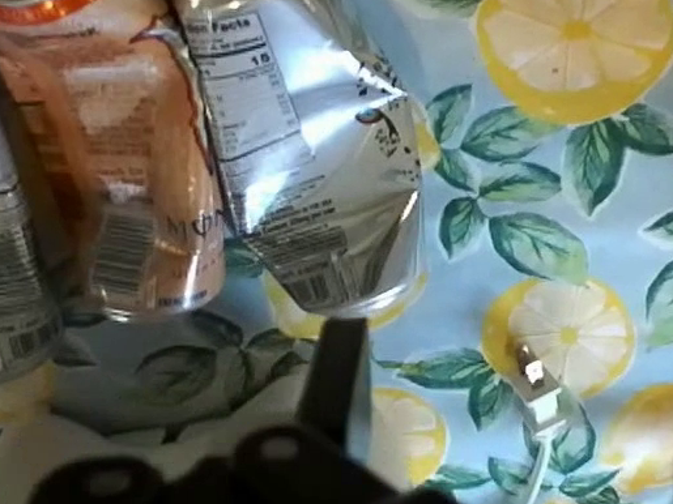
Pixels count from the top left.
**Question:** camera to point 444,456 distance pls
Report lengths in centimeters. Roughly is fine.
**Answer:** Point 444,456 has a depth from the camera of 51 centimeters.

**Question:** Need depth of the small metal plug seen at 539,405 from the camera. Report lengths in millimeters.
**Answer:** The small metal plug seen at 539,405 is at a depth of 458 millimeters.

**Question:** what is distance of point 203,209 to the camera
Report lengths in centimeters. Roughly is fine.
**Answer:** Seen from the camera, point 203,209 lies at a depth of 39 centimeters.

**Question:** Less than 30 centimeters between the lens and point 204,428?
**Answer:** No.

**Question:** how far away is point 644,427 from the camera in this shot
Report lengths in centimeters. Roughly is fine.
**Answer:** Point 644,427 sits 48 centimeters from the camera.

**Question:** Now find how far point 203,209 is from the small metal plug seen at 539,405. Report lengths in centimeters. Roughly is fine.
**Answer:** The distance of the small metal plug seen at 539,405 from point 203,209 is about 19 centimeters.

